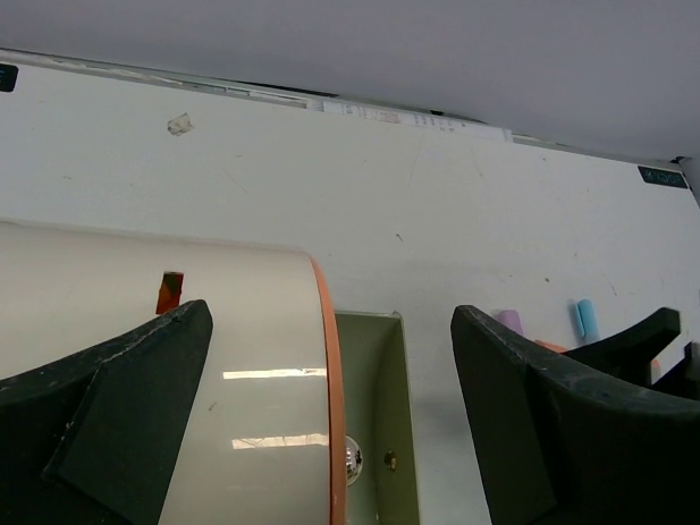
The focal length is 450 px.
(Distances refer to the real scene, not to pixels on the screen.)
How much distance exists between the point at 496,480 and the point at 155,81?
1.718ft

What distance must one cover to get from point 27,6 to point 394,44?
37.5 centimetres

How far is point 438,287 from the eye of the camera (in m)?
0.498

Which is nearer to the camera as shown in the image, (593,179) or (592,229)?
(592,229)

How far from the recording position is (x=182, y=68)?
0.510 m

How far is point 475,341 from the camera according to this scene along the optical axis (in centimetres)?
12.4

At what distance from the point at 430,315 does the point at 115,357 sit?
410 millimetres

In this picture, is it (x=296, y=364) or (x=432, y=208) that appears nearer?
(x=296, y=364)

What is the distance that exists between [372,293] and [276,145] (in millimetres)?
198

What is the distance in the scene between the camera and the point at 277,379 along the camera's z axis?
148 mm

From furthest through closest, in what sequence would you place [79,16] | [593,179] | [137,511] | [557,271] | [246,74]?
[593,179], [557,271], [246,74], [79,16], [137,511]

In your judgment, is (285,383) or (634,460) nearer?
(634,460)

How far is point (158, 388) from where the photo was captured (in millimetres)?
111

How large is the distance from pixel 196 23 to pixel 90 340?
435 mm

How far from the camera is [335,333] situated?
164mm

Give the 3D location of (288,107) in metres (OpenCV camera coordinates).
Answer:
(-0.073, -0.186, 0.532)

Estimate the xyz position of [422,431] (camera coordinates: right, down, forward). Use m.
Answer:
(0.069, 0.160, 0.422)

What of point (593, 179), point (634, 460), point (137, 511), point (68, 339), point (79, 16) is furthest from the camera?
point (593, 179)

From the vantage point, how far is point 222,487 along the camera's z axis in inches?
5.09

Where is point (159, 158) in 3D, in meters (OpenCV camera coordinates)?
(-0.192, -0.105, 0.444)

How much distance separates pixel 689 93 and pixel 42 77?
0.844 meters

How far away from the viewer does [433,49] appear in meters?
0.536

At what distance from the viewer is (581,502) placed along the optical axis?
7.2 cm
